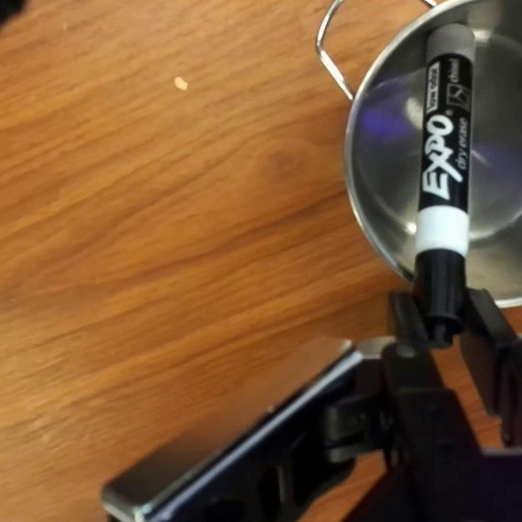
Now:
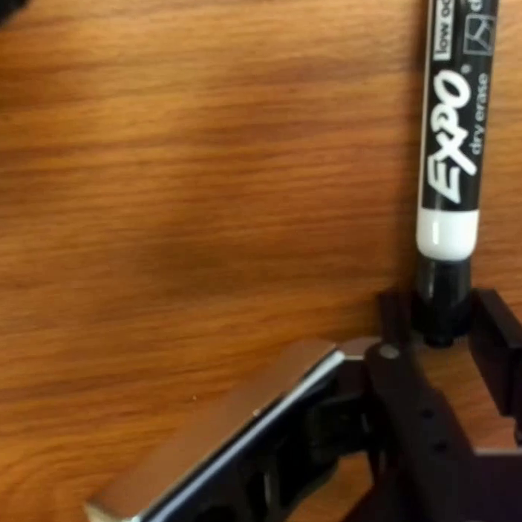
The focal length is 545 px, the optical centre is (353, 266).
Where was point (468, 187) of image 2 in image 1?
moved
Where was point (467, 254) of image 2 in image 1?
moved
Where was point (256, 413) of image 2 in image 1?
on the gripper
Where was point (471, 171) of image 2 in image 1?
moved
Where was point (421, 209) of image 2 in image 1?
moved
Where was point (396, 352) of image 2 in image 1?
on the gripper
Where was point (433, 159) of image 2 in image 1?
moved
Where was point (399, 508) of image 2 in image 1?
on the gripper
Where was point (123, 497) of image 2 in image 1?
on the gripper
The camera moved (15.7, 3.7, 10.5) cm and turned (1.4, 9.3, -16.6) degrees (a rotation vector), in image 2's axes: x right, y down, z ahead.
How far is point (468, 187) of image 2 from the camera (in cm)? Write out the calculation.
In image 1: it moved, so can't triangulate
Depth ≈ 15.5 cm
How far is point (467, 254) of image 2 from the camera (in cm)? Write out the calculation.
In image 1: it moved, so can't triangulate
Depth ≈ 16.2 cm
